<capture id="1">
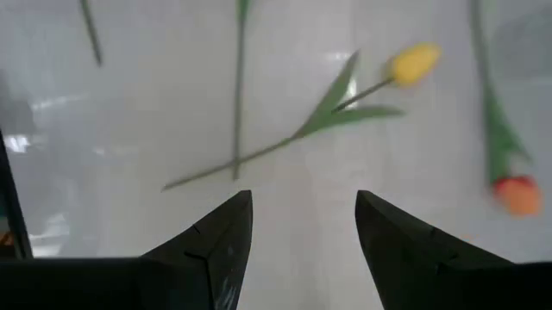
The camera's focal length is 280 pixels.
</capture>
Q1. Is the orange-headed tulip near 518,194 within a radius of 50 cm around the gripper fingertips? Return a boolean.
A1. true

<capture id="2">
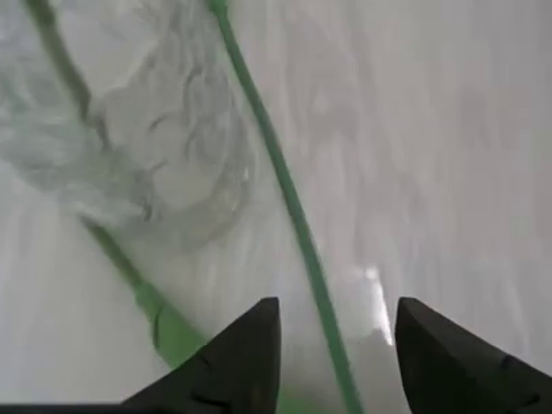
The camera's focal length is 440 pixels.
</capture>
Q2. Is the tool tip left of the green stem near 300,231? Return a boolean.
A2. false

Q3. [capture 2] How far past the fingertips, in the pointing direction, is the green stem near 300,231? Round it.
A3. About 5 cm along the axis.

